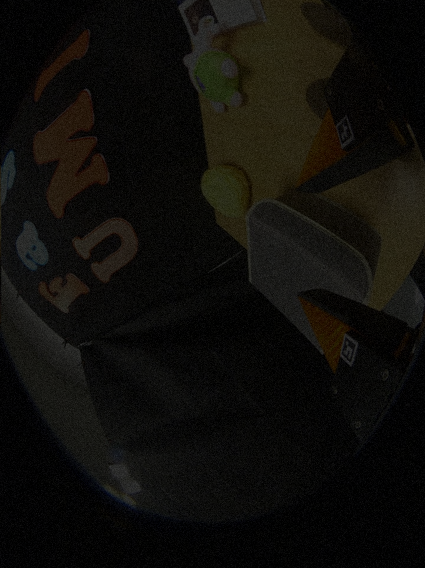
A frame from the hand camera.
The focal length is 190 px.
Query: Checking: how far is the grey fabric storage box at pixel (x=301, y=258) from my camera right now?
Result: 25.5 cm
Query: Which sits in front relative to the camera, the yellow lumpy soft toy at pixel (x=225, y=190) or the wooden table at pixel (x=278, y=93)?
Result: The wooden table
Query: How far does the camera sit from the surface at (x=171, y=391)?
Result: 87.8 cm
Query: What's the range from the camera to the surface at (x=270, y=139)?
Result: 32.9 cm
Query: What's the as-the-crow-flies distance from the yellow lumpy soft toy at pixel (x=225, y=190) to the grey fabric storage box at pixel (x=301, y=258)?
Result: 32.9 cm
